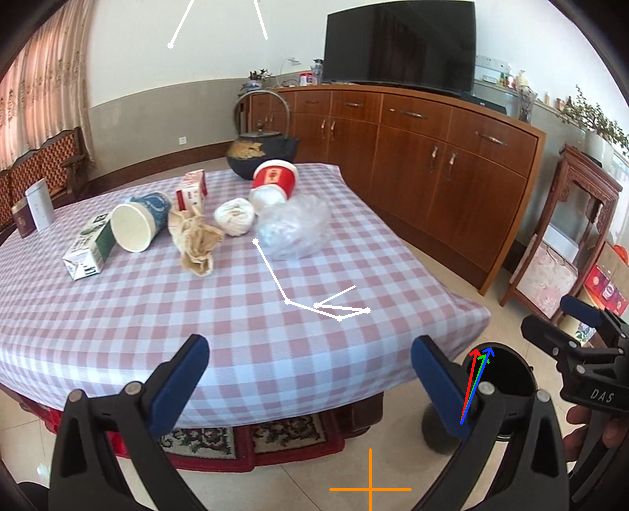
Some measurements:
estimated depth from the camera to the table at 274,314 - 19.7 centimeters
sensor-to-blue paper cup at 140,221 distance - 24.1 centimeters
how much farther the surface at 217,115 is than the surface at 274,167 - 185.1 centimeters
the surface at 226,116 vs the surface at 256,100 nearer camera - the surface at 256,100
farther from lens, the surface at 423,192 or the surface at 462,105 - the surface at 423,192
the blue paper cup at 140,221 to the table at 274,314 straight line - 20.8 centimeters
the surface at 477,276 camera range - 90.0 centimeters
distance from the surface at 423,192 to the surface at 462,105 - 46.4 centimeters
